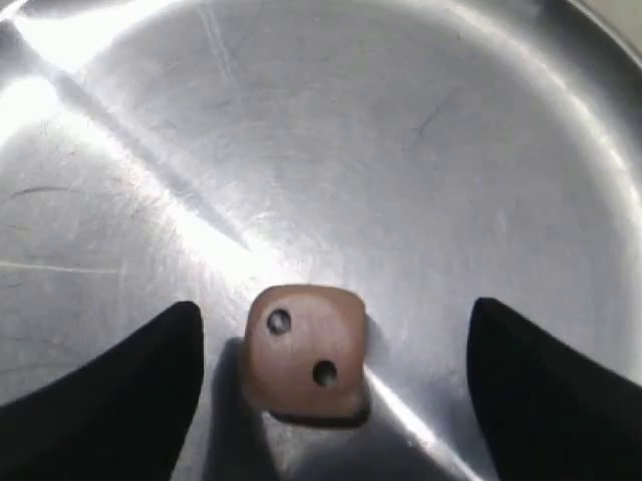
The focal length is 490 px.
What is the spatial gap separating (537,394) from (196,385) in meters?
0.07

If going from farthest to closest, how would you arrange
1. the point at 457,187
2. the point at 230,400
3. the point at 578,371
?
the point at 457,187 → the point at 230,400 → the point at 578,371

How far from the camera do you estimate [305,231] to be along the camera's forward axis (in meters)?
0.15

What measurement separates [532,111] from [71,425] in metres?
0.16

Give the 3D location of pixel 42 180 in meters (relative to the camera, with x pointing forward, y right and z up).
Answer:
(0.159, -0.088, 0.013)

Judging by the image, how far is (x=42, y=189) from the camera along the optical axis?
0.16 m

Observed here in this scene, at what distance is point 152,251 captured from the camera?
0.15 meters

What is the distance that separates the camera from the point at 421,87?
17.3 centimetres

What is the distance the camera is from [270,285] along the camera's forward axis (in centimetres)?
14.7

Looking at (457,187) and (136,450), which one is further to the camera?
(457,187)

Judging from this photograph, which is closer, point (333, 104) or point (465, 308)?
point (465, 308)

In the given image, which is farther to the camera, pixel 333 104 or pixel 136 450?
pixel 333 104

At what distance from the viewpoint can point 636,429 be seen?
0.06 m

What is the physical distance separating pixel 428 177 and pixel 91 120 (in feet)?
0.37

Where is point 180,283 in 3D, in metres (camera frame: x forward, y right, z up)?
(0.147, -0.042, -0.019)

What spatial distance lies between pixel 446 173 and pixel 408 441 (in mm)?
82

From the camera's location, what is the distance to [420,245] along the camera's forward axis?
155mm

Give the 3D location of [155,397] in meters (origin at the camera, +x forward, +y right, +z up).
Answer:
(0.092, -0.030, -0.032)

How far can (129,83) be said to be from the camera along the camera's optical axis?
0.17 metres

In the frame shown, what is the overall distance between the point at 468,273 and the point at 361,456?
6.1 cm

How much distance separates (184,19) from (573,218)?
14.6cm

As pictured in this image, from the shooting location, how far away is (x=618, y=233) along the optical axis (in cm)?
14.9

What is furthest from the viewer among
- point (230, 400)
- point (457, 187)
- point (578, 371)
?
point (457, 187)
